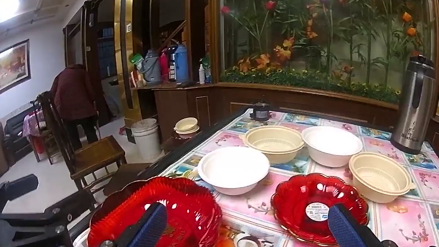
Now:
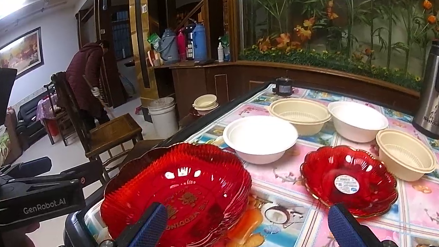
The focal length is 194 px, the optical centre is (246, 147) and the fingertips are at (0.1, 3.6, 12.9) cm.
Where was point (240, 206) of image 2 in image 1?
[213, 238]
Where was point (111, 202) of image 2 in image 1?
[96, 232]
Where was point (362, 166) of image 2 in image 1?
[333, 193]
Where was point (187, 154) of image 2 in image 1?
[164, 187]
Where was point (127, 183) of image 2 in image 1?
[110, 214]
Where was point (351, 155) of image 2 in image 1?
[323, 183]
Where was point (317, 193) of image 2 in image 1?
[287, 223]
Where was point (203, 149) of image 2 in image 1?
[179, 182]
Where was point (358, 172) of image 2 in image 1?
[330, 199]
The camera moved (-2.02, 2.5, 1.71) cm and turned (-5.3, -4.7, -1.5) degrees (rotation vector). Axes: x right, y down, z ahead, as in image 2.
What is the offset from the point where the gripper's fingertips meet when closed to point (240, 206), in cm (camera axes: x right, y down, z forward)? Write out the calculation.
In image 1: (213, 238)
Lens distortion: too large to triangulate
Estimated depth: about 20.9 cm
Right of the camera: about -0.7 cm
Down from the camera: about 6.5 cm
Offset = (right, down, depth) - fingertips = (-0.7, 6.5, 20.9) - (0.1, 3.6, 12.9) = (-0.8, 2.9, 8.0) cm
Between the fingers? no
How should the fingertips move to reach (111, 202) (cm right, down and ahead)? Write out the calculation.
In image 1: (96, 232)
Lens distortion: too large to triangulate
Estimated depth: about 20.4 cm
Right of the camera: about -18.0 cm
Down from the camera: about 7.3 cm
Offset = (right, down, depth) - fingertips = (-18.0, 7.3, 20.4) - (0.1, 3.6, 12.9) = (-18.1, 3.7, 7.5) cm
Between the fingers? no
